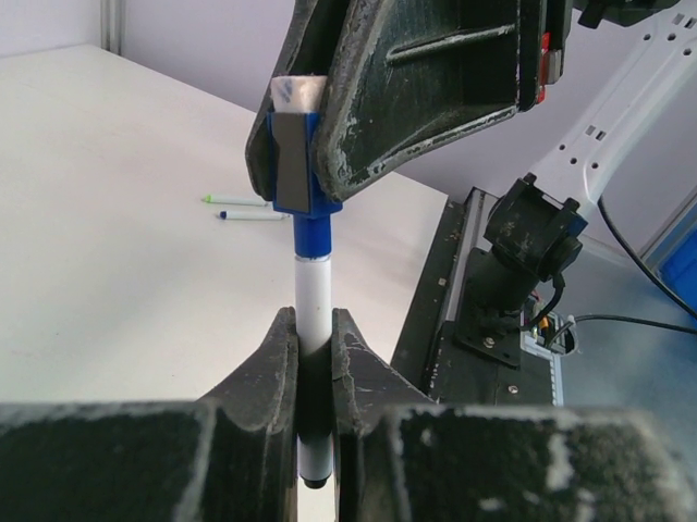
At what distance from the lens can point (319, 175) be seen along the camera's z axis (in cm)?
9.8

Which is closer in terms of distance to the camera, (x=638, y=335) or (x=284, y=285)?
(x=284, y=285)

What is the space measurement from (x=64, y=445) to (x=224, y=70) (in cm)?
90.4

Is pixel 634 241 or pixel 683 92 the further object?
pixel 634 241

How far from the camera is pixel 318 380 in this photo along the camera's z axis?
88mm

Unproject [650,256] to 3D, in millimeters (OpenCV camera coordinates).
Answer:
(484, -8, 774)

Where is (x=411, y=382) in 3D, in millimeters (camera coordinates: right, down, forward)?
(57, 112, 433)

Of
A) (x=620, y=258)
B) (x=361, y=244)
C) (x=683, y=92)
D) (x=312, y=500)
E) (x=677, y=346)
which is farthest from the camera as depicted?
(x=620, y=258)

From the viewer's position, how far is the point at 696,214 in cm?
72.6

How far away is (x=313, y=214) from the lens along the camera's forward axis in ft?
0.333

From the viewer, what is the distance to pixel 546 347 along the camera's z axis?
20.68 inches

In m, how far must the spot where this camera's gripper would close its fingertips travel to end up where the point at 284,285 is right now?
0.333

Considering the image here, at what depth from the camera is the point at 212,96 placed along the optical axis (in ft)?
2.632

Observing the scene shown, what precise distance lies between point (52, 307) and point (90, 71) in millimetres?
536

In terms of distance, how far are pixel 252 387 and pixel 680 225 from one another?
0.844 metres

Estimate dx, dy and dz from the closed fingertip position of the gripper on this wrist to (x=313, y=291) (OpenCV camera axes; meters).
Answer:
(0.001, -0.011, -0.039)

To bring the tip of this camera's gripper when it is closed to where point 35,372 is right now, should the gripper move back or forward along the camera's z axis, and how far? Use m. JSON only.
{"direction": "forward", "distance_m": 0.172}

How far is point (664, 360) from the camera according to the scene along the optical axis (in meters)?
0.589

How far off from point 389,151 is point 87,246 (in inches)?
16.17

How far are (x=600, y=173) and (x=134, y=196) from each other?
478 millimetres

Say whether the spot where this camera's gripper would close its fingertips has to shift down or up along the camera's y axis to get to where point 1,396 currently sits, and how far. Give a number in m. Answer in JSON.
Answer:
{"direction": "down", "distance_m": 0.073}

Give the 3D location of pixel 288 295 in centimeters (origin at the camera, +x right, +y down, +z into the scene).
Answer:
(-6.2, 3.4, 46.7)

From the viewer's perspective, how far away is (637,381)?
536 mm

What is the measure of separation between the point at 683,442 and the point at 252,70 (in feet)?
2.628

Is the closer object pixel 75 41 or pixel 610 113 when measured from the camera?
pixel 610 113

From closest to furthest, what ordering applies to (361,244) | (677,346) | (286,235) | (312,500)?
(312,500)
(286,235)
(361,244)
(677,346)

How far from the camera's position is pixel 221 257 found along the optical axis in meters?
0.481
